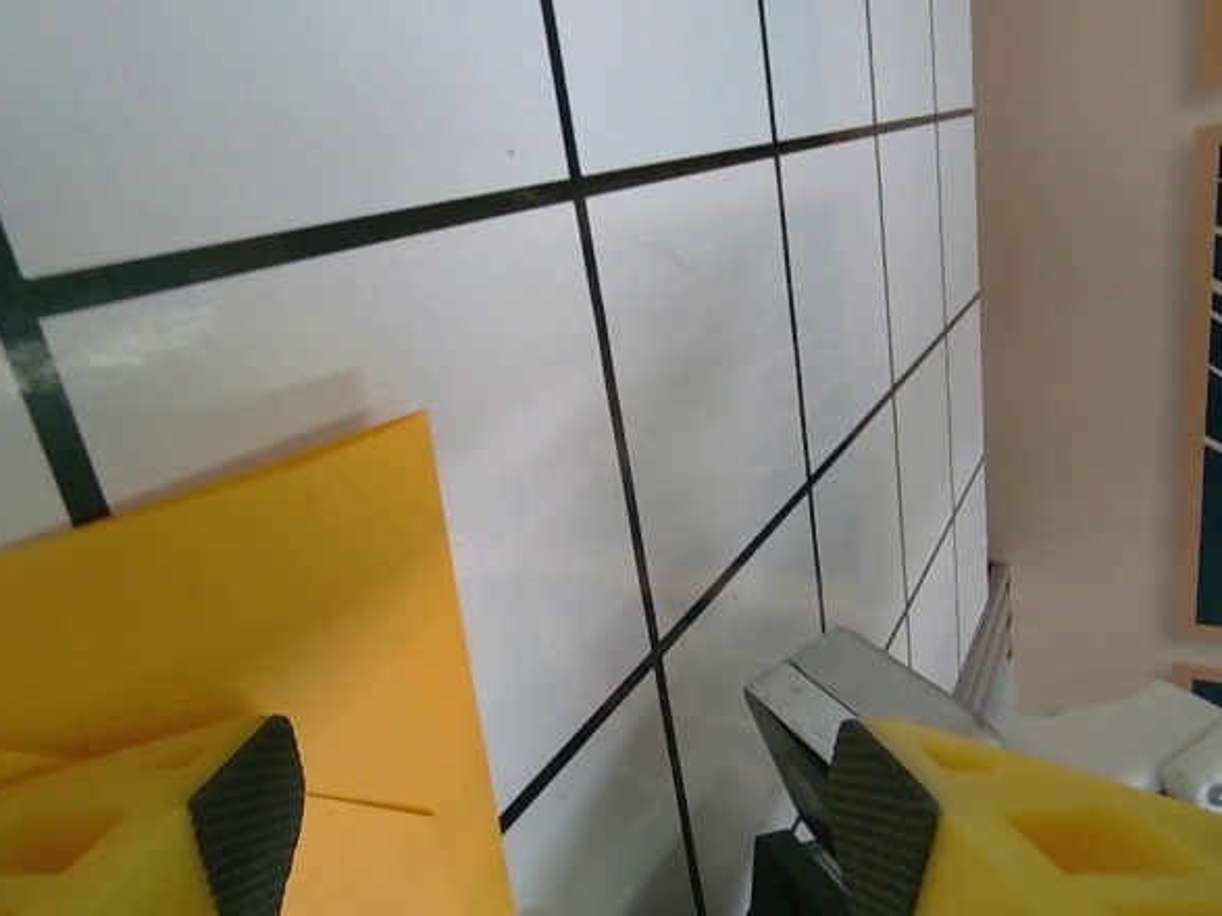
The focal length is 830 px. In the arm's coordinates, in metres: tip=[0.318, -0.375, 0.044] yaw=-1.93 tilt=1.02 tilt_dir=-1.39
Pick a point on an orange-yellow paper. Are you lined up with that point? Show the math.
Orange-yellow paper: pixel (205, 598)
Spot straight below the gripper: (362, 700)
Error right in the picture ≈ -0.024 m
Error up in the picture ≈ 0.018 m
Picture right, in the arm's axes = (cos(yaw), sin(yaw)) = (cos(-1.93), sin(-1.93)) = (-0.352, -0.936)
Picture up, in the arm's axes = (-sin(yaw), cos(yaw)) = (0.936, -0.352)
Move = error right × picture right + error up × picture up = -0.024 × (-0.352, -0.936) + 0.018 × (0.936, -0.352) = (0.025, 0.016) m
Goal = tip + move = (0.318, -0.375) + (0.025, 0.016) = (0.343, -0.359) m
Length of the move = √(0.025² + 0.016²) = 0.030 m
Lined up (within 0.02 m)? 0.030 ≥ 0.02, so no
